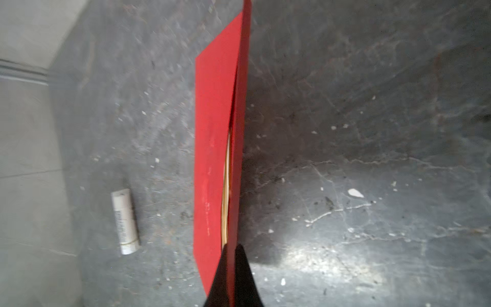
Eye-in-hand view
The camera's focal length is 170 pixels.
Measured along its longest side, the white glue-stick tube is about 10 cm.
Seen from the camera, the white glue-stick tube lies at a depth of 28 cm.
